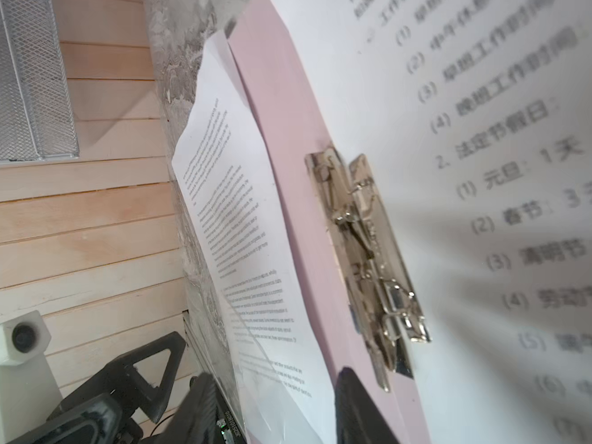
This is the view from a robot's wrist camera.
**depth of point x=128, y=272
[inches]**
Approximately 23.1 in.

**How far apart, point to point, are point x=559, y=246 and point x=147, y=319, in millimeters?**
Looks like 695 mm.

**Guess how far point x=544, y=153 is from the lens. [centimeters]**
The depth is 7.5 cm.

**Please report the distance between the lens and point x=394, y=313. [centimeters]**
Maybe 12.2 cm.

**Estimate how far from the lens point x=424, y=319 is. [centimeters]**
About 11.1 cm from the camera.

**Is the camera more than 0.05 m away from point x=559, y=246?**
Yes

